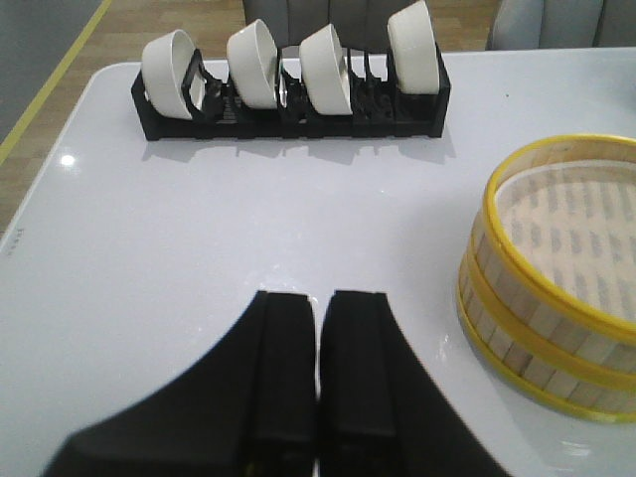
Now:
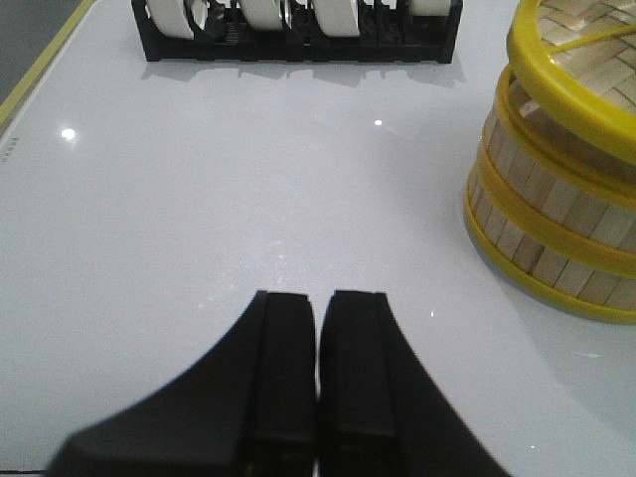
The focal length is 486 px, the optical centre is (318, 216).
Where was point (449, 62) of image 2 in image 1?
[440, 136]
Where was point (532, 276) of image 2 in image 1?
[522, 378]
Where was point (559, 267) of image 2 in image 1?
[548, 375]
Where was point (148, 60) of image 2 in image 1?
[148, 139]
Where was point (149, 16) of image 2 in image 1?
[148, 99]
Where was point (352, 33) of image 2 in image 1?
[344, 111]
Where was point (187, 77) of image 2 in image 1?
[186, 157]
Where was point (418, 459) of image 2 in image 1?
on the gripper
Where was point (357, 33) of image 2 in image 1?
[349, 111]
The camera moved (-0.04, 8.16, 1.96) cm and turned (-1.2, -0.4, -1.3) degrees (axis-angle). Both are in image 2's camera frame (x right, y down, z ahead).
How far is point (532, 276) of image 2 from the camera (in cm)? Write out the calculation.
Same point in image 1: (522, 378)
Lens distortion: small
With the camera's turn undone = (522, 378) rotated by (1.2, 0.4, 1.3) degrees = (521, 372)
Shift in y = 372 - 276 = 96 px
Pixels from centre = 372 - 216 = 156 px
Depth = (focal length * move down - pixels from centre * move ahead) / shift = (486 * 8.16 - 156 * 1.96) / 96 = (3965.76 - 305.76) / 96 = 3660 / 96 = 38.1 cm
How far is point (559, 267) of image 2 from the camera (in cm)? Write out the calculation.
Same point in image 1: (548, 375)
Lens distortion: small
With the camera's turn undone = (548, 375) rotated by (1.2, 0.4, 1.3) degrees = (547, 369)
Shift in y = 369 - 267 = 102 px
Pixels from centre = 369 - 216 = 153 px
Depth = (focal length * move down - pixels from centre * move ahead) / shift = (486 * 8.16 - 153 * 1.96) / 102 = (3965.76 - 299.88) / 102 = 3665.88 / 102 = 35.9 cm
